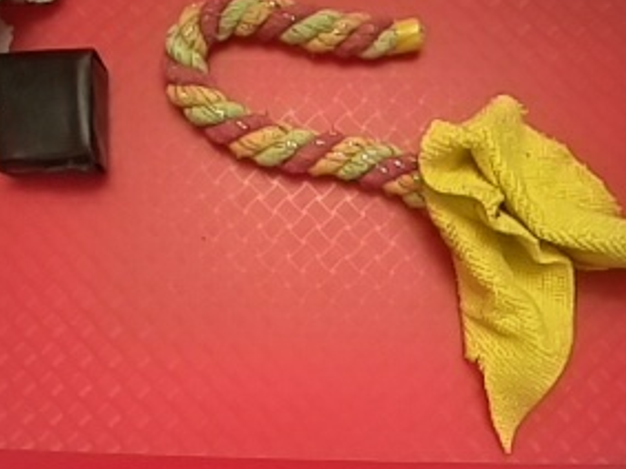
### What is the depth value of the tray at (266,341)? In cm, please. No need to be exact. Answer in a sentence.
The range from the camera to the tray at (266,341) is 31 cm.

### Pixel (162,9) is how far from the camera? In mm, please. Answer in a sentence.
Measured from the camera, pixel (162,9) is 330 mm away.

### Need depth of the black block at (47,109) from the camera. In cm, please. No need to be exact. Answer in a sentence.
The black block at (47,109) appears at a camera distance of 30 cm.

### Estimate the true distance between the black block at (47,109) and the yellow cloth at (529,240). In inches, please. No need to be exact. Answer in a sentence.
Measured point to point, the black block at (47,109) and the yellow cloth at (529,240) are 8 in apart.

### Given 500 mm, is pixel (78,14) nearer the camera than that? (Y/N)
Y.

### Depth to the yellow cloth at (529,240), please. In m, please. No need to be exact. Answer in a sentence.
Measured from the camera, the yellow cloth at (529,240) is 0.29 m away.

